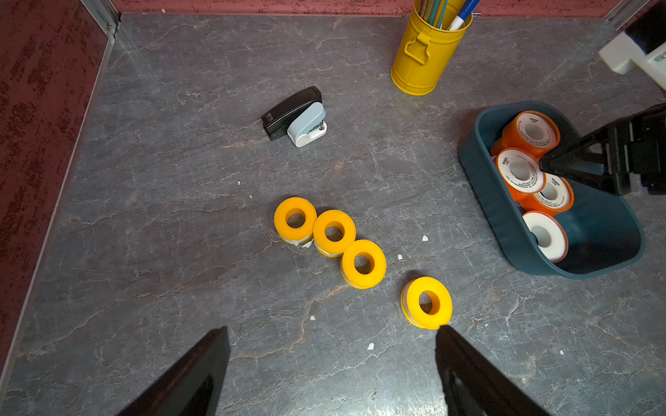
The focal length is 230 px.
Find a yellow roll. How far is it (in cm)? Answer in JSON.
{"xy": [361, 280], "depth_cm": 29.4}
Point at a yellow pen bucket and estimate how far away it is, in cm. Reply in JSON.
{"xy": [428, 45], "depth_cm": 35.6}
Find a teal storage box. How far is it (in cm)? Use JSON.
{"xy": [600, 224], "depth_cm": 33.8}
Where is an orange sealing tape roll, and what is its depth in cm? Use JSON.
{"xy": [530, 133], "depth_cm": 37.6}
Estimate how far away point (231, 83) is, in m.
0.420
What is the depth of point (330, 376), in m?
0.277
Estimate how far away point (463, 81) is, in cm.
46.6
